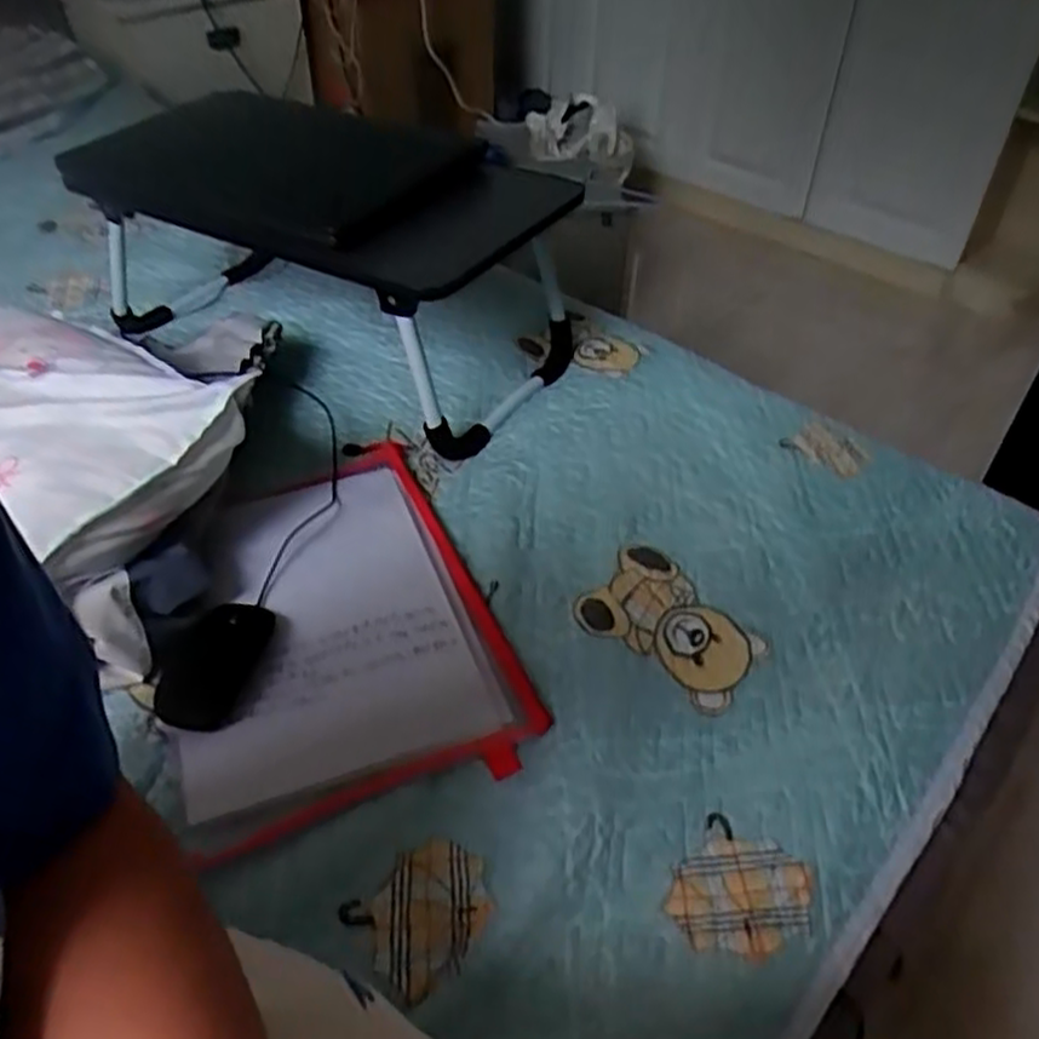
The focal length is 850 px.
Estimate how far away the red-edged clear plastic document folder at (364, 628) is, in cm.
66.7
